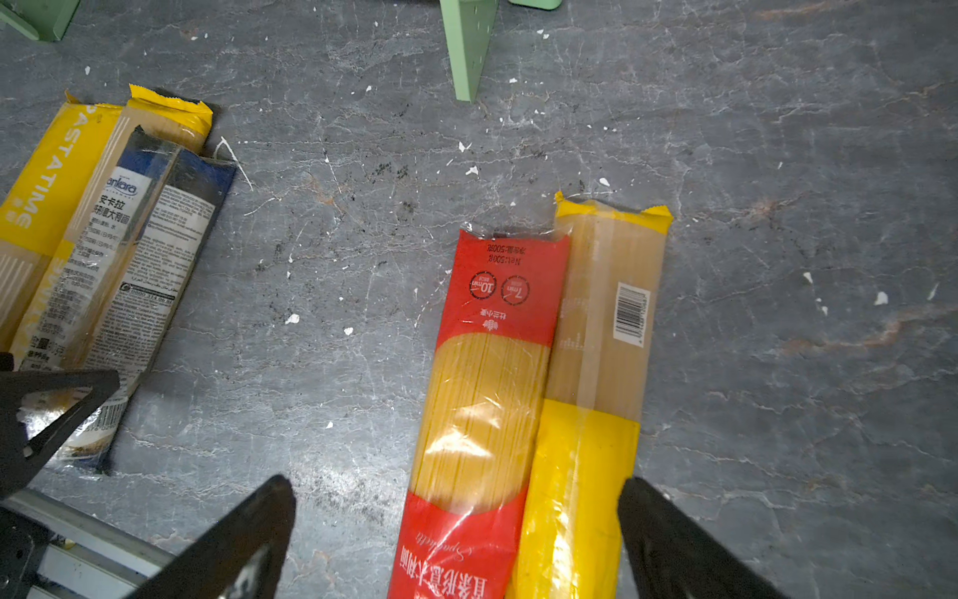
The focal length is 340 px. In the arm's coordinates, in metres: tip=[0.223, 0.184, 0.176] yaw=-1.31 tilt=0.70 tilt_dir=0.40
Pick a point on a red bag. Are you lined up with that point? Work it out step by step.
Red bag: pixel (487, 395)
Spot straight below the gripper: (485, 428)
Gap right in the picture ≈ 0.001 m
Gap up in the picture ≈ 0.020 m
Picture right, in the arm's axes = (cos(yaw), sin(yaw)) = (cos(-1.31), sin(-1.31)) = (0.258, -0.966)
Picture up, in the arm's axes = (-sin(yaw), cos(yaw)) = (0.966, 0.258)
Move = gap right · picture right + gap up · picture up = 0.001 · (0.258, -0.966) + 0.020 · (0.966, 0.258) = (0.020, 0.004) m
New position = tip + move = (0.223, 0.184) + (0.020, 0.004) = (0.243, 0.188) m
Distance to move = √(0.020² + 0.004²) = 0.02040 m
Lined up (within 0.02 m)? 0.02040 ≥ 0.02, so no
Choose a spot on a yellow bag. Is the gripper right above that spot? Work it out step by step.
Yellow bag: pixel (590, 415)
Spot straight below the gripper: (485, 428)
Gap right in the picture ≈ 0.067 m
Gap up in the picture ≈ 0.010 m
Picture right, in the arm's axes = (cos(yaw), sin(yaw)) = (cos(-1.31), sin(-1.31)) = (0.258, -0.966)
Picture up, in the arm's axes = (-sin(yaw), cos(yaw)) = (0.966, 0.258)
Move = gap right · picture right + gap up · picture up = 0.067 · (0.258, -0.966) + 0.010 · (0.966, 0.258) = (0.027, -0.062) m
New position = tip + move = (0.223, 0.184) + (0.027, -0.062) = (0.250, 0.122) m
Distance to move = √(0.027² + (-0.062)²) = 0.068 m
Lined up (within 0.02 m)? 0.068 ≥ 0.02, so no
